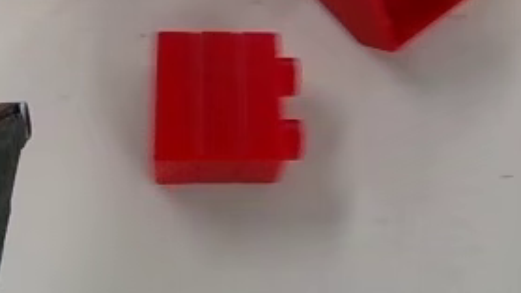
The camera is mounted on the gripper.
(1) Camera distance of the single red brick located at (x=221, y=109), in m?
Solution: 0.152
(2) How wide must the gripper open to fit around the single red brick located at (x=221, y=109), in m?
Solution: 0.027
